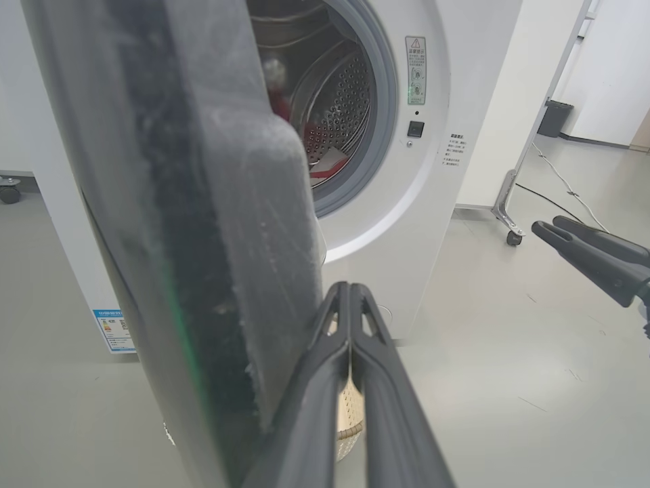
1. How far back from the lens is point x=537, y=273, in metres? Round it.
Point x=537, y=273 sits about 0.96 m away.
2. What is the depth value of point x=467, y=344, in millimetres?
The depth is 703 mm.
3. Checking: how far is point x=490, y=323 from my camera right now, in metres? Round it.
Depth: 0.77 m.
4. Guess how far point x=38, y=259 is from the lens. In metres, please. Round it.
The depth is 0.77 m.
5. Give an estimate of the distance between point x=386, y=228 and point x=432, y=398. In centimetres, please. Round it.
It comes to 33 cm.
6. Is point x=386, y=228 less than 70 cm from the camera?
Yes.
